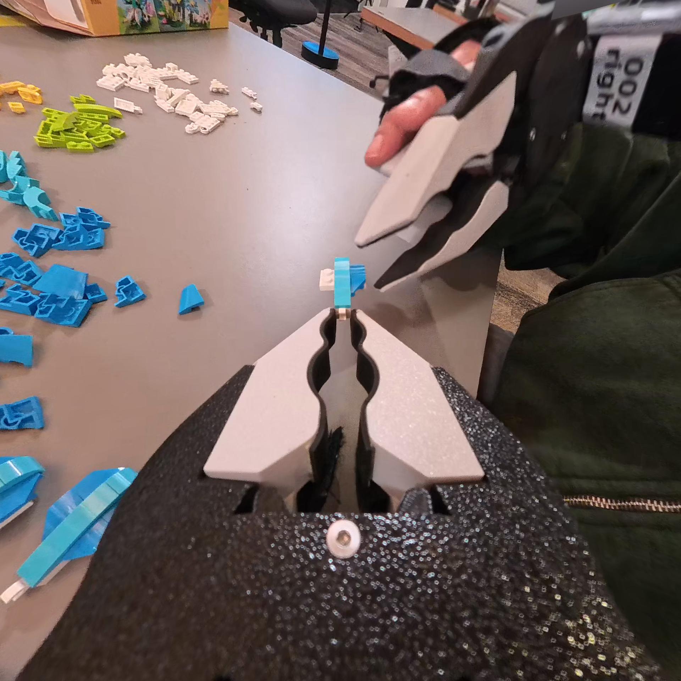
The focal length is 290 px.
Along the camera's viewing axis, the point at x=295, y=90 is 17 in out.
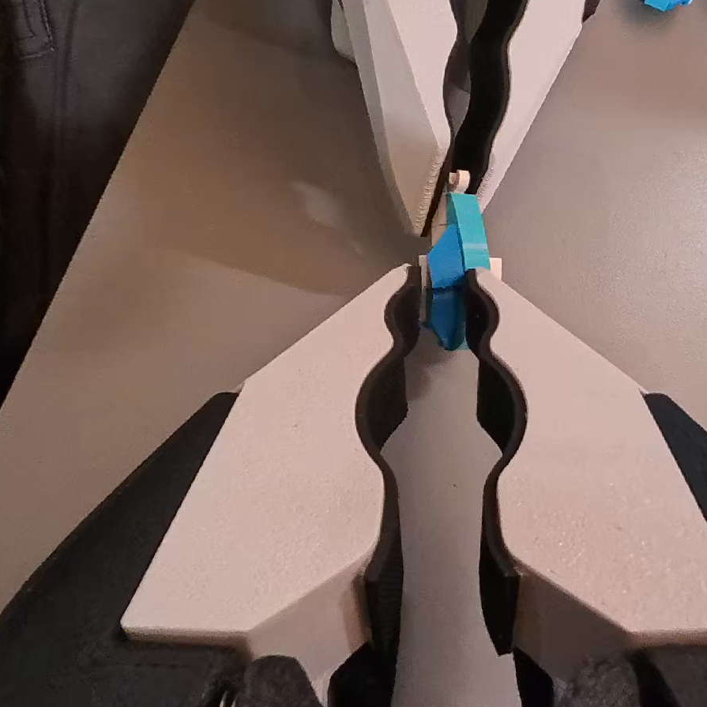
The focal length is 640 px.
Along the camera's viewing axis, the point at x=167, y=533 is 3 in out.
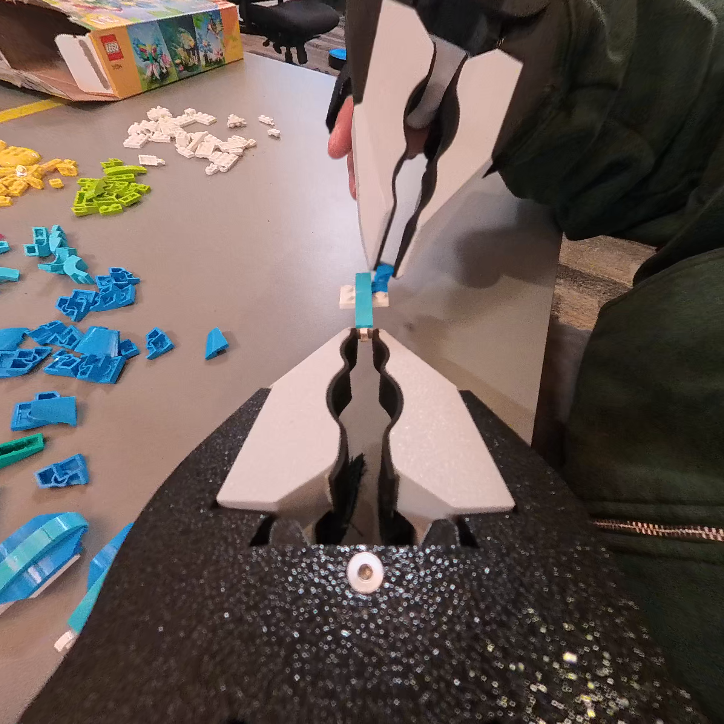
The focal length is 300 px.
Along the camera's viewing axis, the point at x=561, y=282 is 53 in out.
